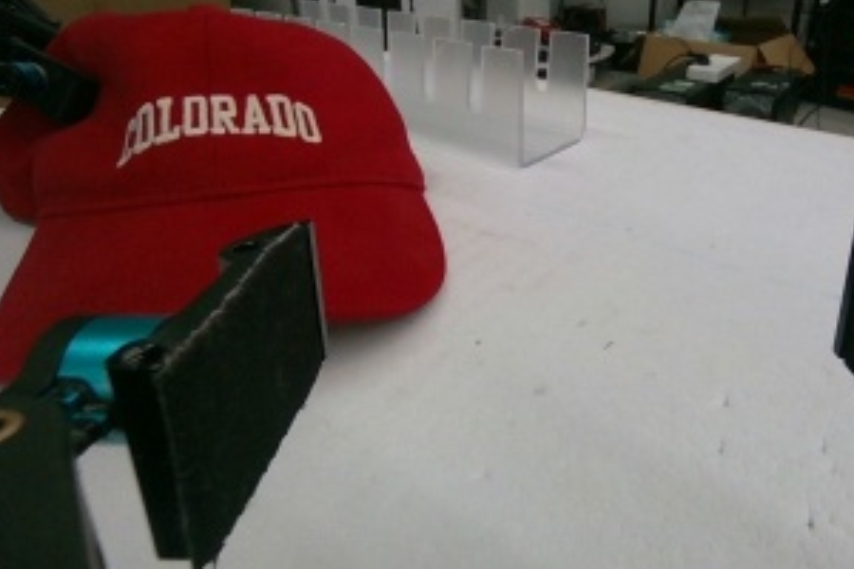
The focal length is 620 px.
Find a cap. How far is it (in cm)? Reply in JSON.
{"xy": [212, 155], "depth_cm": 23.7}
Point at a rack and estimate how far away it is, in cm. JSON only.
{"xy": [482, 81], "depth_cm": 34.7}
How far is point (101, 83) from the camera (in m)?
0.271
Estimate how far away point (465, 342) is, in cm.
21.4
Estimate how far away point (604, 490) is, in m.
0.159
